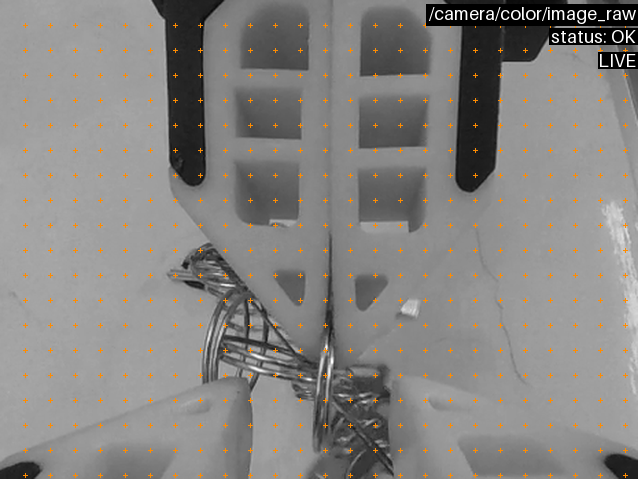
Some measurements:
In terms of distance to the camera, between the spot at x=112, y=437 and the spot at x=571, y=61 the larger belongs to the spot at x=571, y=61.
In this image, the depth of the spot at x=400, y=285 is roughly 3.3 in.
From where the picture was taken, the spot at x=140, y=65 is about 15.3 in away.
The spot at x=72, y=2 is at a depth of 17.4 in.
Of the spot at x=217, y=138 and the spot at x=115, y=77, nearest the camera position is the spot at x=217, y=138.
